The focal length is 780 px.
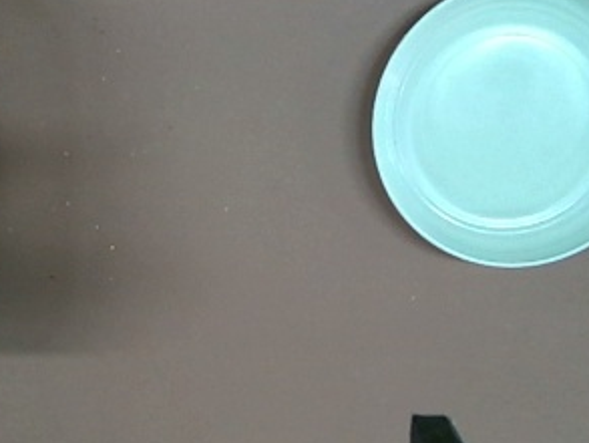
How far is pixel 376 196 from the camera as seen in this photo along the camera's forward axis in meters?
0.57

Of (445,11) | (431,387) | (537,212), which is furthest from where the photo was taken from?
(431,387)

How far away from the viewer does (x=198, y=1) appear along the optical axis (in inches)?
20.64

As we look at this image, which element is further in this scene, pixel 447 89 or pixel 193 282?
pixel 193 282

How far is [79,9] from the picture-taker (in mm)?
521

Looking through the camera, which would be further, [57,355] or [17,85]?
[57,355]

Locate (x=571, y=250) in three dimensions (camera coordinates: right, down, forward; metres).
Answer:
(0.192, 0.019, 0.563)

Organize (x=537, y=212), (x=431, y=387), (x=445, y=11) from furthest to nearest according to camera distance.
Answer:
1. (x=431, y=387)
2. (x=537, y=212)
3. (x=445, y=11)

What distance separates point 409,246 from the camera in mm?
576

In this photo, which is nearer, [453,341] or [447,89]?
[447,89]

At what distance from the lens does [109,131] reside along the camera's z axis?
0.54m

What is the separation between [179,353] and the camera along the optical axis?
23.17 inches

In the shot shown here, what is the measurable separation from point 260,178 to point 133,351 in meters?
0.16

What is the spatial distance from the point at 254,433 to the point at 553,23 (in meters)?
0.37

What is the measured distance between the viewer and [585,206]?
563 mm

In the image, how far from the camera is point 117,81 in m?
0.54

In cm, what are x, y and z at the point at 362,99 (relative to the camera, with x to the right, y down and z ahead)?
(4.7, -8.6, 54.8)

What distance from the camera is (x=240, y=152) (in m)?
0.55

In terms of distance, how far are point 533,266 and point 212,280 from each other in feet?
0.77

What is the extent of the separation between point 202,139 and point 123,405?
0.21m

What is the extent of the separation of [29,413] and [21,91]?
0.24 metres

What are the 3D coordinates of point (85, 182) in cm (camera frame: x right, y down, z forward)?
(-15.1, -2.8, 55.2)
